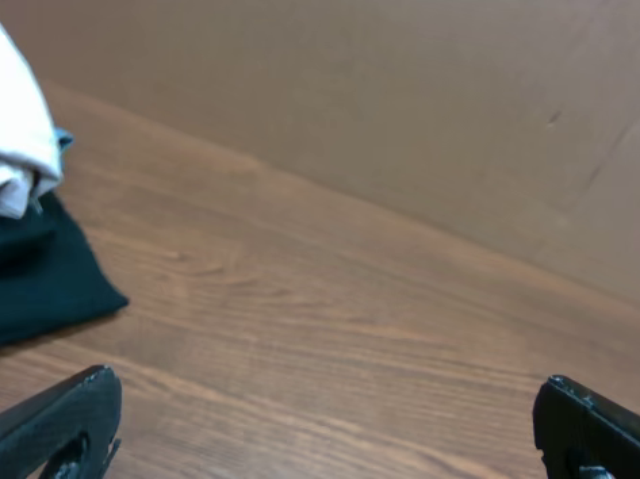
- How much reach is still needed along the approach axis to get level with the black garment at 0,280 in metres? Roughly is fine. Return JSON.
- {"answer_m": 0.14}
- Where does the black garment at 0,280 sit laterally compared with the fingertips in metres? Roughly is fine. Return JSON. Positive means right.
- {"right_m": -0.19}
